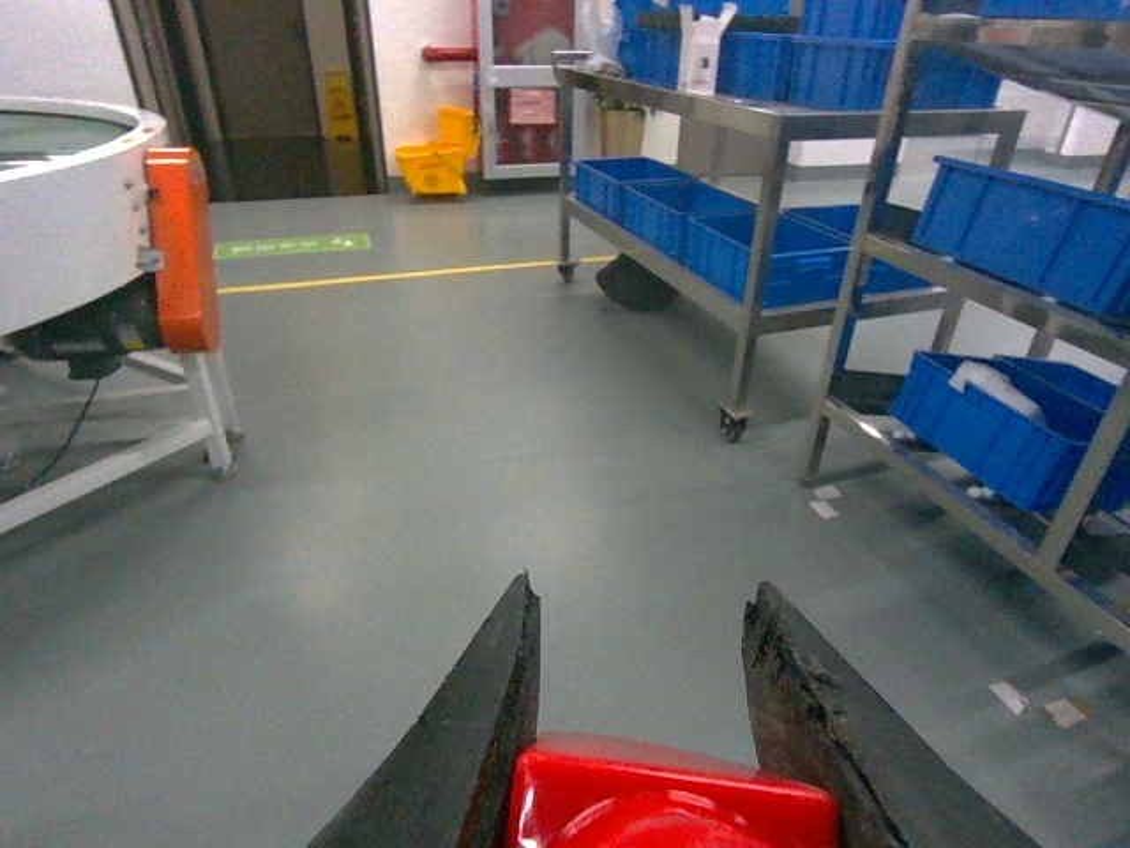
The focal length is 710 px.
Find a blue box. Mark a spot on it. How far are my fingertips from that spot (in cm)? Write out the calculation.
Where the fingertips would meet: pixel (638, 601), depth ≈ 10.1 cm
Blue box: pixel (1049, 237), depth ≈ 124.1 cm
Forward = object depth − fingertip depth = 124.1 − 10.1 = 114.0 cm
Right of the fingertips ≈ 83.0 cm
Down from the fingertips ≈ -38.3 cm
Total distance = √(forward² + right² + down²) = √(114.0² + 83.0² + (-38.3)²) = 146.1 cm
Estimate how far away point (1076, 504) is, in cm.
119.6
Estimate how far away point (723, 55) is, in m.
2.191
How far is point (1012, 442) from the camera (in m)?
1.431
